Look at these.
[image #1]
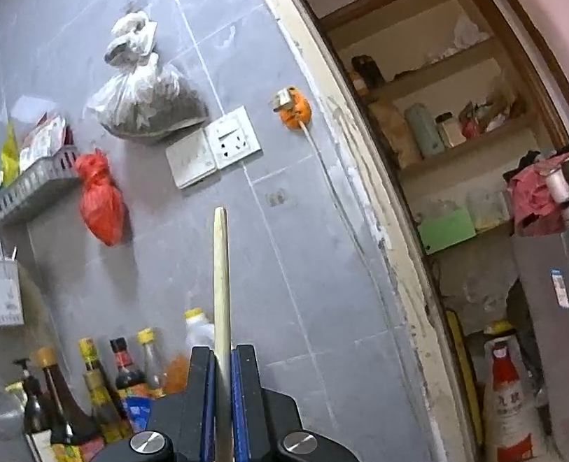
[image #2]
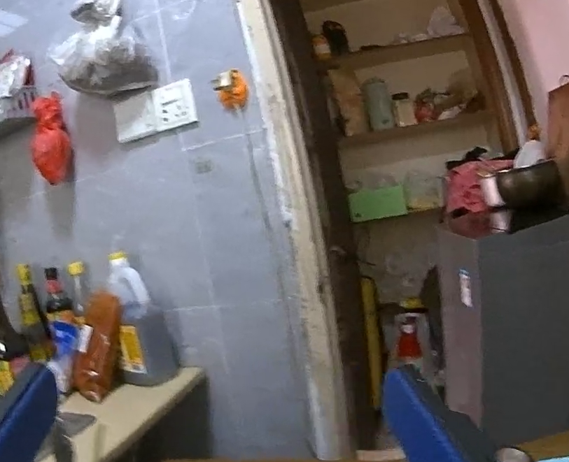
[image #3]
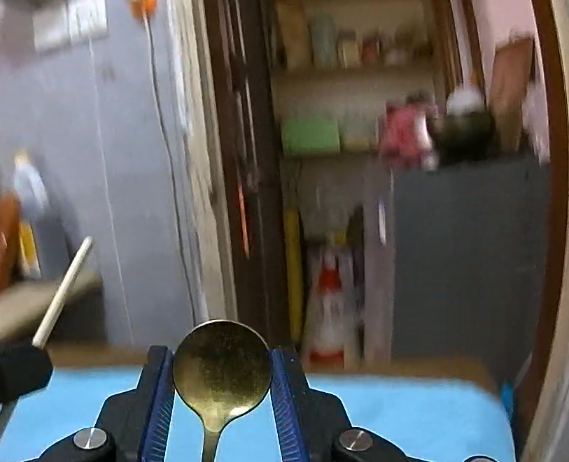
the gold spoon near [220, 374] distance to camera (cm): 11
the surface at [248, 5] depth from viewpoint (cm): 141
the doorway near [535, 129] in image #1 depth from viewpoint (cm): 171
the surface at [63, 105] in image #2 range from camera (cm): 83
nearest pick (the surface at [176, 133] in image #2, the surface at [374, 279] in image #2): surface at [176, 133] in image #2
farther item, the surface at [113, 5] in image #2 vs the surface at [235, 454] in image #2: surface at [235, 454] in image #2
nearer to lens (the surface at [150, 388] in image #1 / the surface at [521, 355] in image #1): surface at [150, 388] in image #1
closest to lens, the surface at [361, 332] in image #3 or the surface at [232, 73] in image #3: surface at [232, 73] in image #3
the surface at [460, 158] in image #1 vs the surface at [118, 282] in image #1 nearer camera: surface at [118, 282] in image #1
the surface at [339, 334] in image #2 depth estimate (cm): 82
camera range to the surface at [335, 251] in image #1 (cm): 68
